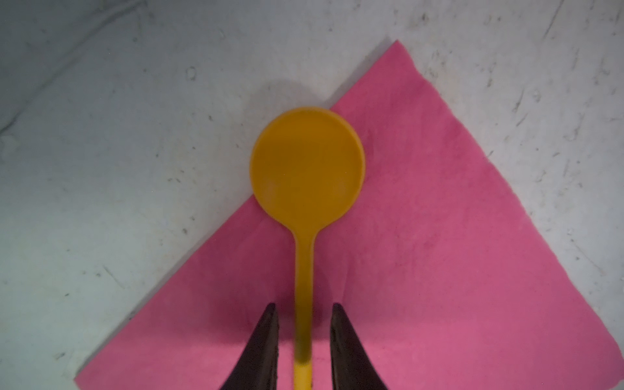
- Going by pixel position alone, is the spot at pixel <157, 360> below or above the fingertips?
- The spot at pixel <157, 360> appears below the fingertips in the picture.
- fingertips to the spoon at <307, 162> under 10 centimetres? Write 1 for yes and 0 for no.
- 1
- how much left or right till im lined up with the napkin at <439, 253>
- I'd say 6.0 centimetres right.
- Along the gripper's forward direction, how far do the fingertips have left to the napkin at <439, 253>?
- About 1.4 centimetres.
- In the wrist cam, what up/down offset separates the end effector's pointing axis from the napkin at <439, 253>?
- About 2.1 centimetres up.
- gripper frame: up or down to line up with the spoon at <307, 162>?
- Go up.
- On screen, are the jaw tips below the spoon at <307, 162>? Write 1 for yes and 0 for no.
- 1.
